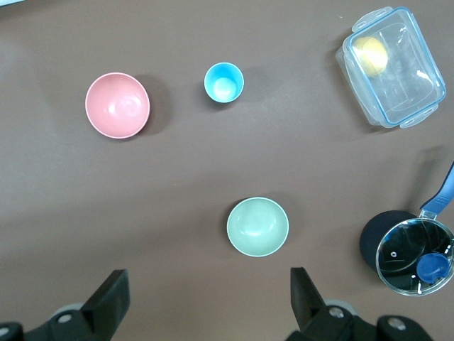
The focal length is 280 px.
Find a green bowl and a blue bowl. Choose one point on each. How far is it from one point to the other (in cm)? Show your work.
Green bowl: at (257, 222), depth ≈ 64.1 cm
Blue bowl: at (224, 79), depth ≈ 59.9 cm
Gap in the image plane ≈ 32.7 cm
Depth gap = 64.1 - 59.9 = 4.2 cm
Distance = √(gap in the image plane² + depth gap²) = √(32.7² + 4.2²) = 33.0 cm
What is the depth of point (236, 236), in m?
0.634
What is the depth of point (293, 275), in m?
0.142
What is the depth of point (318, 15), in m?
0.581
